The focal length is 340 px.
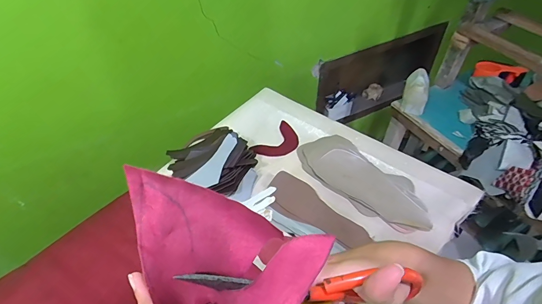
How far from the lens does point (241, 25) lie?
1122 millimetres

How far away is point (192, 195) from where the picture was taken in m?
0.224

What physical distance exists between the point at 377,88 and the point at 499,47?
30.12 inches

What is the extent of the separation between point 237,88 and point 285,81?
192 mm

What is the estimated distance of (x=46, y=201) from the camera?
3.770 ft

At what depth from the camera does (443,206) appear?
2.382 ft

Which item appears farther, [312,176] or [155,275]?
[312,176]

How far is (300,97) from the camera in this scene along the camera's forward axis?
1.417 m

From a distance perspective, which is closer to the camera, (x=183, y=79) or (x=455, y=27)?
(x=455, y=27)

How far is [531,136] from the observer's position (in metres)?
0.956

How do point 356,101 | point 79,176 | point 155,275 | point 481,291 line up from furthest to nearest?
point 356,101, point 79,176, point 481,291, point 155,275

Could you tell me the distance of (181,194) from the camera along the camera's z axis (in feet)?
0.716

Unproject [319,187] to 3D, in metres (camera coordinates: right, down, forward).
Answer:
(0.108, 0.081, 0.771)

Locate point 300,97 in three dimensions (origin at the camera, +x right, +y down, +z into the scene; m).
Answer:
(0.117, -0.223, 1.420)

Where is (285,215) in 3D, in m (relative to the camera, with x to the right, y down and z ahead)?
(0.030, 0.135, 0.722)

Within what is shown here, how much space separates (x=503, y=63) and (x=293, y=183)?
87.3cm

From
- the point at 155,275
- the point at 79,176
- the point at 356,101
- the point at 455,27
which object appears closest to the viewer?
the point at 155,275

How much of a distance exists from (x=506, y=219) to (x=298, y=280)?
119.2 centimetres

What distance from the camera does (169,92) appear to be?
48.44 inches

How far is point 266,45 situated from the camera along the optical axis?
46.51 inches

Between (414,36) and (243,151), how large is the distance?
1.040 m

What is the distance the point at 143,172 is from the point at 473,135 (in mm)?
1049

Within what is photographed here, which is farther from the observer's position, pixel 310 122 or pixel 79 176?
pixel 79 176
